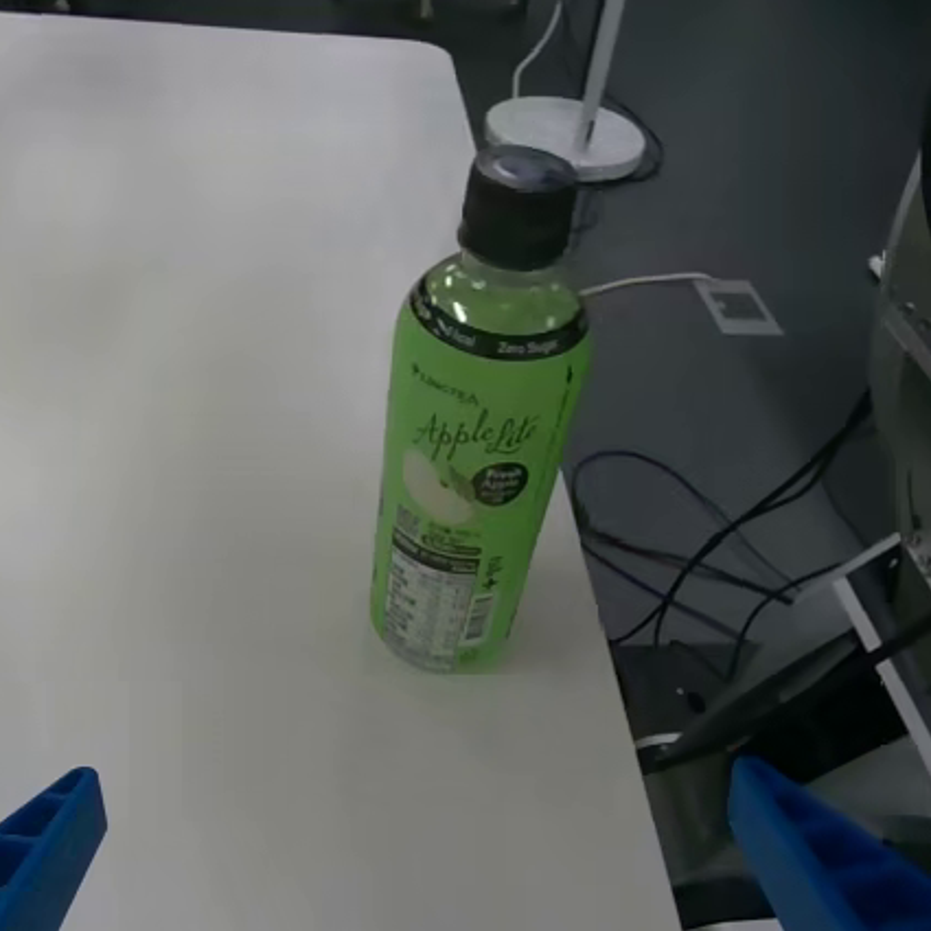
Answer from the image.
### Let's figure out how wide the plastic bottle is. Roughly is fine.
The plastic bottle has a width of 2 inches.

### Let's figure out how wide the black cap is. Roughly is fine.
The black cap has a width of 1 inch.

